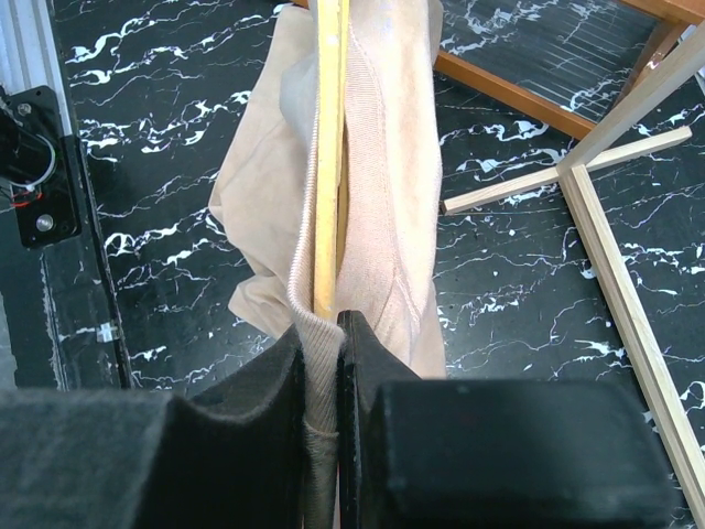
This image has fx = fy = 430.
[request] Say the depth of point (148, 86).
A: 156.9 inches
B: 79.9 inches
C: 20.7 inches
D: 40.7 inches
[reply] C
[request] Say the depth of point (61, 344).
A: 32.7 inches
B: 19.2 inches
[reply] B
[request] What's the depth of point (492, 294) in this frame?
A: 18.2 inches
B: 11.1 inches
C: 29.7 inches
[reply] A
